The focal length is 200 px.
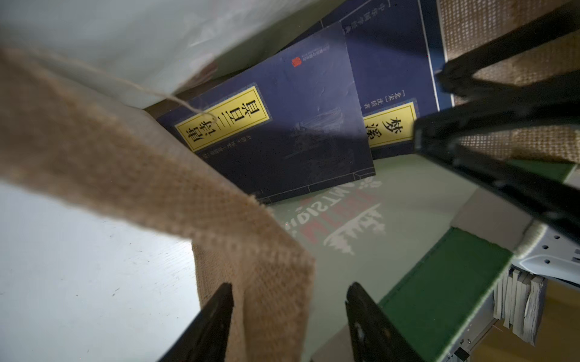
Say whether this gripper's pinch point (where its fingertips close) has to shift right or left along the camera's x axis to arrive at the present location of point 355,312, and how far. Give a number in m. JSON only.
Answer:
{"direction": "right", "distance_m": 0.028}

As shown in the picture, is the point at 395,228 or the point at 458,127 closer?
the point at 458,127

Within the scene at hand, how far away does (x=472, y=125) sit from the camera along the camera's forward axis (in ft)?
0.24

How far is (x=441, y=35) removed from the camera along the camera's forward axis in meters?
0.14

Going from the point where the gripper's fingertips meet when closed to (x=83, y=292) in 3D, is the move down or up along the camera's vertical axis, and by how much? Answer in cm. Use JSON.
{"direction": "down", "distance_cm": 6.9}

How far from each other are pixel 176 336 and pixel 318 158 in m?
0.29

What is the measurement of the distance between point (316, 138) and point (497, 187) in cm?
13.6

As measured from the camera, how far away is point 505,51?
0.10 metres

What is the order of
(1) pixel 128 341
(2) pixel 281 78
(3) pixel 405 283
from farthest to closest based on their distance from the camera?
(1) pixel 128 341 → (2) pixel 281 78 → (3) pixel 405 283

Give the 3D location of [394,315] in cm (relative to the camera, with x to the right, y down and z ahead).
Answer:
(5.3, 6.5, 10.1)

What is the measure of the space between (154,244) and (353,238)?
0.23 m

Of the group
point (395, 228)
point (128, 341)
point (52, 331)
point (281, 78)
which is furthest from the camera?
point (128, 341)

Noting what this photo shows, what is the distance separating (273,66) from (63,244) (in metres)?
0.27

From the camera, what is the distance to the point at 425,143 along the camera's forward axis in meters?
0.09

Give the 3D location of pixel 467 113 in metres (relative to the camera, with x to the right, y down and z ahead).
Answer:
(0.062, -0.021, 0.070)

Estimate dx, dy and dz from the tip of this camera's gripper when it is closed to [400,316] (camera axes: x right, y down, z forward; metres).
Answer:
(0.055, 0.014, 0.005)

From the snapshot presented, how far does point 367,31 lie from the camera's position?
160 mm

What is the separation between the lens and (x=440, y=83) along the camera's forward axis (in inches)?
4.69

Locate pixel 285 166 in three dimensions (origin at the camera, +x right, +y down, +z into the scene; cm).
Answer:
(-0.4, -1.0, 21.6)

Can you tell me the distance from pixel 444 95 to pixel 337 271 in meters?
0.15

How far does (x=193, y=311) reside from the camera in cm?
27.7

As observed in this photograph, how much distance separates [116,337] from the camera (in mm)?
244

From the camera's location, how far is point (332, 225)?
0.17 meters

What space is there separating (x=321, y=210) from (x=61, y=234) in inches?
10.48

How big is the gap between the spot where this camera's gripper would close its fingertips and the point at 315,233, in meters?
0.08

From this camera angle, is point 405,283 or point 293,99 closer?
point 405,283

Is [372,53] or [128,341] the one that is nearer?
[372,53]
